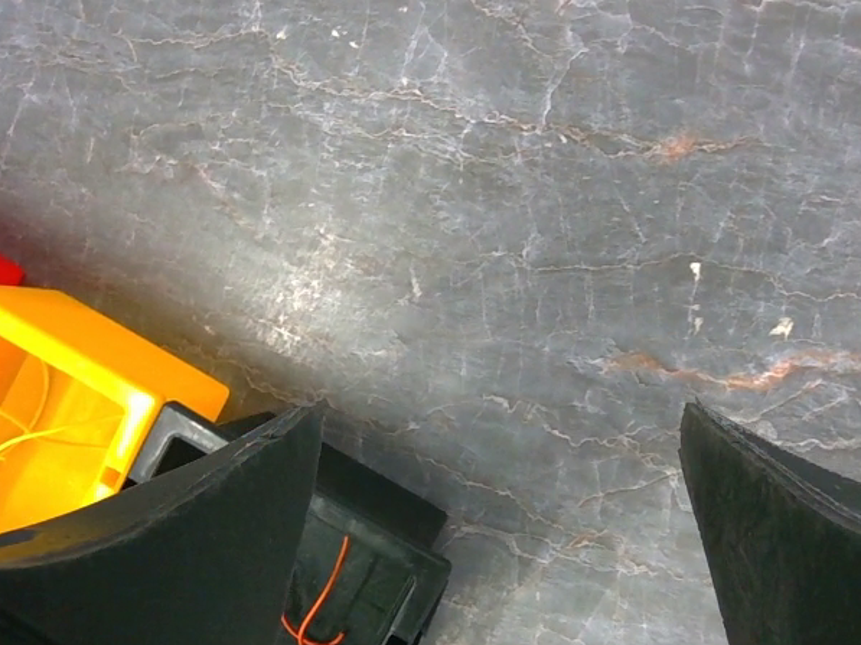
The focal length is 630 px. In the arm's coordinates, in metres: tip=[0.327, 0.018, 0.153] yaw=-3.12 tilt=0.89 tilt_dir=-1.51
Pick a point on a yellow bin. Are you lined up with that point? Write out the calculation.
Yellow bin: pixel (32, 385)
Spot straight below the gripper: (516, 385)
Offset right in the image ≈ -0.239 m
Offset up in the image ≈ 0.001 m
Image right, in the arm's axes = (cos(yaw), sin(yaw)) = (cos(-3.12), sin(-3.12)) = (-1.000, -0.022)
Image up, in the arm's axes = (-sin(yaw), cos(yaw)) = (0.022, -1.000)
Move = offset right × image right + offset up × image up = -0.239 × (-1.000, -0.022) + 0.001 × (0.022, -1.000) = (0.239, 0.004) m
Target = tip + move = (0.327, 0.018) + (0.239, 0.004) = (0.566, 0.022) m
Length of the move = √(0.239² + 0.004²) = 0.239 m
Lined up (within 0.02 m)? 0.239 ≥ 0.02, so no
